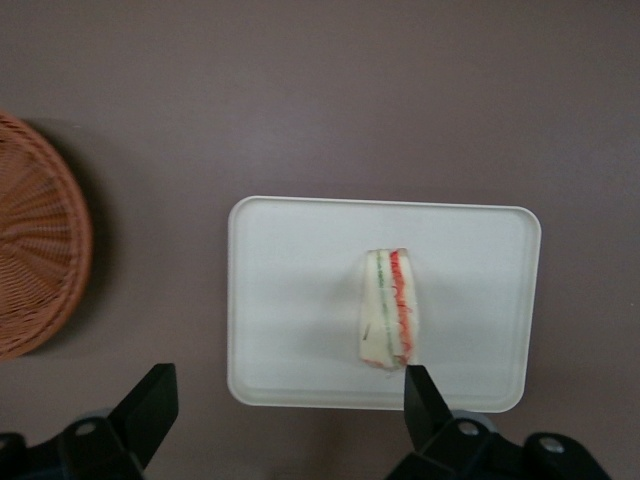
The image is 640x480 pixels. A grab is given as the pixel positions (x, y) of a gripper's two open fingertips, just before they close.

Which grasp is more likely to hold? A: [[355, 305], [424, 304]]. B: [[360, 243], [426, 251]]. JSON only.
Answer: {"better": "A", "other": "slips"}

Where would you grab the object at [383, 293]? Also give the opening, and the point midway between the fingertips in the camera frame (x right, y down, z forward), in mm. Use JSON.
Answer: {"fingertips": [[358, 307], [421, 310]], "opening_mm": 74, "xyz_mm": [79, 75, 454]}

